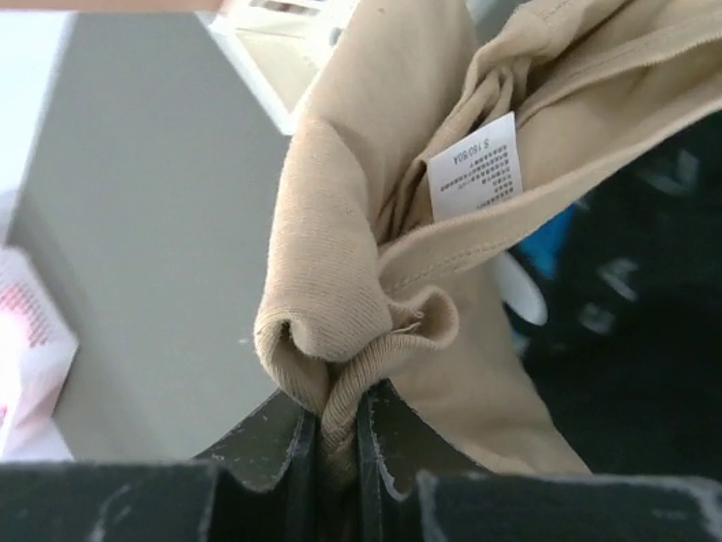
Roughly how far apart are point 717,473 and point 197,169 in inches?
17.58

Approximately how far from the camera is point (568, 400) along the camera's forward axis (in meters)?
0.289

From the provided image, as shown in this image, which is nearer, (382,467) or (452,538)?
(452,538)

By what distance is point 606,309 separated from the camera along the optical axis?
0.908 ft

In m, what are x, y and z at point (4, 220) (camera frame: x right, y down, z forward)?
(-0.535, -0.076, 0.790)

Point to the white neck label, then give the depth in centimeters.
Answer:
(475, 164), 17.5 centimeters

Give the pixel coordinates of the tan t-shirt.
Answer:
(369,225)

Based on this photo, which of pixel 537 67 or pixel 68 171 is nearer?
pixel 537 67

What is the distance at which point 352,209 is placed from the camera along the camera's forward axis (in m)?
0.121

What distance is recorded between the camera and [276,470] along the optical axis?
67 mm

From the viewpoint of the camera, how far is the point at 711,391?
259mm

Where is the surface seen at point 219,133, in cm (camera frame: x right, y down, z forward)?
(-12.3, -11.9, 46.4)

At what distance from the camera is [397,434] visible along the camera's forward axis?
85 millimetres

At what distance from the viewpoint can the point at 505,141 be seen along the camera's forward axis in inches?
6.86

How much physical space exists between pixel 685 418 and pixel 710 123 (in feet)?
0.469

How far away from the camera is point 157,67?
1.611 feet

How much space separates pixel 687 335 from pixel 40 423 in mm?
964

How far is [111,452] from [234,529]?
2.884 ft

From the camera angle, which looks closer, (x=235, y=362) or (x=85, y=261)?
(x=235, y=362)
